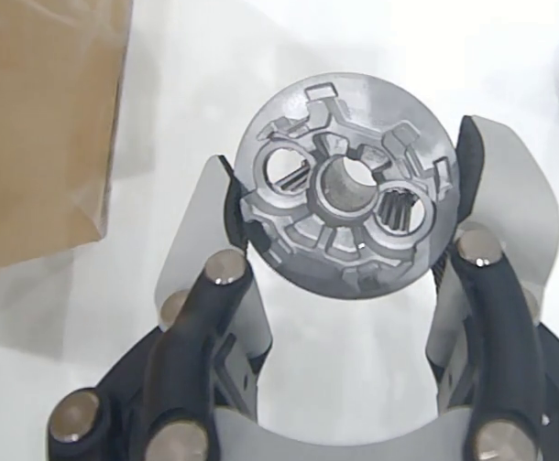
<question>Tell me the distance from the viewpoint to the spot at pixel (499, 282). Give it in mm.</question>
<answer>72mm</answer>
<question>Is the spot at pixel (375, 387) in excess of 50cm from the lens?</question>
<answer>no</answer>
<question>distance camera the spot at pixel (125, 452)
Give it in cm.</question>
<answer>8.1cm</answer>
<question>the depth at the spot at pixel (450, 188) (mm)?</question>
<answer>95mm</answer>
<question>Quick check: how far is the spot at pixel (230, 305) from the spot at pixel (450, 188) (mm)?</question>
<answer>51mm</answer>
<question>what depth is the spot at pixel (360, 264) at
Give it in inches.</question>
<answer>4.1in</answer>
